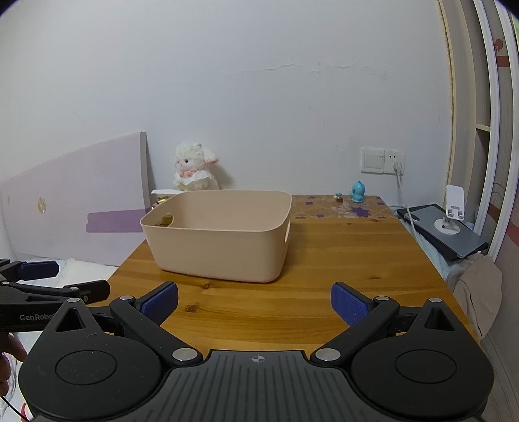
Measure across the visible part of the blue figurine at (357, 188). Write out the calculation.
True size ≈ 7.8 cm
Edge pixels: (355, 203), (359, 180)
Size in pixels = √((359 - 355)² + (203 - 180)²) = 23 px
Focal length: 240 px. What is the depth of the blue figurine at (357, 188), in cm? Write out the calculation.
Distance = focal length × true size / size in pixels = 240 × 7.8 / 23 = 81.4 cm
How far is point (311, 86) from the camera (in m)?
0.692
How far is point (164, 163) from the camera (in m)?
0.875
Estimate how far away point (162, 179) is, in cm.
90.7
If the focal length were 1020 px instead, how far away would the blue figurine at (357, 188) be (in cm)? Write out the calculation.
Distance = focal length × true size / size in pixels = 1020 × 7.8 / 23 = 345.9 cm
